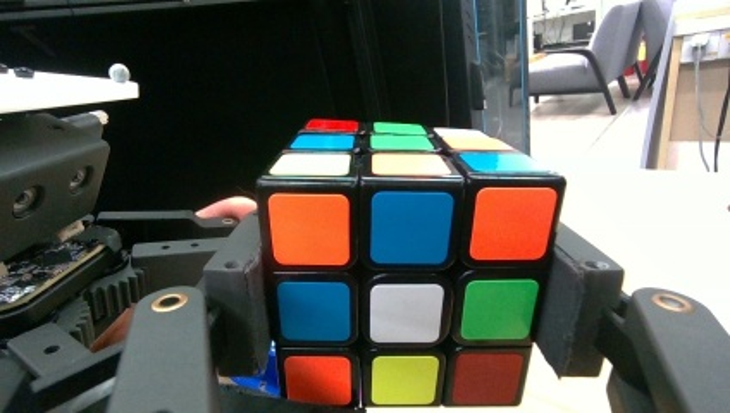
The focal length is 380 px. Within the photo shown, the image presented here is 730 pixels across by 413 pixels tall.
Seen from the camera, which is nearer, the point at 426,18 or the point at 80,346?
the point at 80,346

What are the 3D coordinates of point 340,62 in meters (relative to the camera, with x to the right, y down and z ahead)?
(-0.092, -0.560, 1.458)

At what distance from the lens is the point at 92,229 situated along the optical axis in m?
0.133

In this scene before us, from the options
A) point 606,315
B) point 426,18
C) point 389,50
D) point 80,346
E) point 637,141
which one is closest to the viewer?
point 606,315

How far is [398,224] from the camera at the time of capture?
71 mm

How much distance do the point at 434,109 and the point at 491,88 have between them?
452 millimetres

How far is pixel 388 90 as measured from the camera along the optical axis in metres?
1.512

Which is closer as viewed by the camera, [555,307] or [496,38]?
[555,307]

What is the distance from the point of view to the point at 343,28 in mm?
1430

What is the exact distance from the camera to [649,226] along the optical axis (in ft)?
1.080

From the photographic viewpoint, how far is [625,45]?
2930mm

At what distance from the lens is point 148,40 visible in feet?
3.220

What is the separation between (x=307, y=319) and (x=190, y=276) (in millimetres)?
76

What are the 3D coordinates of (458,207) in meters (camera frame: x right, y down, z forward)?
(0.018, 0.000, 0.071)

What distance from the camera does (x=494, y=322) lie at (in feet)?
0.267

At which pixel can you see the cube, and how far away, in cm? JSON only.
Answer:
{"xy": [405, 258], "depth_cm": 7.4}

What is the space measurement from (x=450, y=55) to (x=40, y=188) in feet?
4.638

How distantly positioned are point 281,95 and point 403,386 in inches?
52.31
